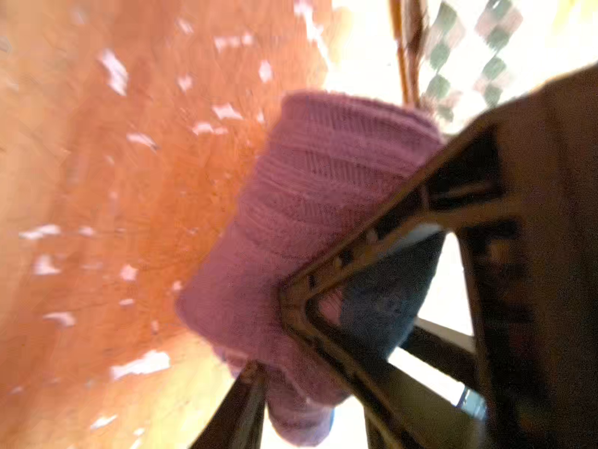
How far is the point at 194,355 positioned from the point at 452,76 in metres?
0.174

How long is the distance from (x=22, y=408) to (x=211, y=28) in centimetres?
14.1

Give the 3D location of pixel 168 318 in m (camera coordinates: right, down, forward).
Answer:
(-0.053, 0.036, 0.106)

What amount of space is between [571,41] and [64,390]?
1.127 ft

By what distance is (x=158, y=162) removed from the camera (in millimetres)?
93

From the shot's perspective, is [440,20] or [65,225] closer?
[65,225]

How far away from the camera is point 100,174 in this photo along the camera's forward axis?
8.7 centimetres

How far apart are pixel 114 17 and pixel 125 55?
1.0cm

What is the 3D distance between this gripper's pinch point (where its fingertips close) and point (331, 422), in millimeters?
26

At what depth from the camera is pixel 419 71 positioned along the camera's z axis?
0.116 m

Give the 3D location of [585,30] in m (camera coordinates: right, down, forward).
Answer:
(0.213, -0.135, 0.171)

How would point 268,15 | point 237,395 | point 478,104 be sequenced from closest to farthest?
point 237,395, point 268,15, point 478,104

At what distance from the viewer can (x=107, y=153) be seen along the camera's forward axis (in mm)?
87

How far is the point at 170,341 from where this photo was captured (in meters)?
0.109

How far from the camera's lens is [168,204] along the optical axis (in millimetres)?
97

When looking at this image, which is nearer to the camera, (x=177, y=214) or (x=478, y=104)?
(x=177, y=214)

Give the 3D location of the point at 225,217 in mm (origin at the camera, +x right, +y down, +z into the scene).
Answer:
(-30, -3, 106)

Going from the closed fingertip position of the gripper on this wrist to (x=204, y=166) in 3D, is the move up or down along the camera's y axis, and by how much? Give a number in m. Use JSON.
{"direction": "up", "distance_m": 0.069}

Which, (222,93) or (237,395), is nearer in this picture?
(237,395)

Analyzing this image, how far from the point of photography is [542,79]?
0.164 meters

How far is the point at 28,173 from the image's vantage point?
81mm

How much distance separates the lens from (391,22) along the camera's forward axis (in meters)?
0.114

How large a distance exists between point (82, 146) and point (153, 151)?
0.065 ft

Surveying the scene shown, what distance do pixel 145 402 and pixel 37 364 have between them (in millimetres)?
40

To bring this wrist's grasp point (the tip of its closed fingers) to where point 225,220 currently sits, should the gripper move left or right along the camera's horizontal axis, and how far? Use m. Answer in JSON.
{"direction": "left", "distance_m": 0.034}

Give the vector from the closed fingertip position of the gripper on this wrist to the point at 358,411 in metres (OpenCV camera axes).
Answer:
(0.035, 0.065, 0.068)

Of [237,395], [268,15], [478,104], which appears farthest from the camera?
[478,104]
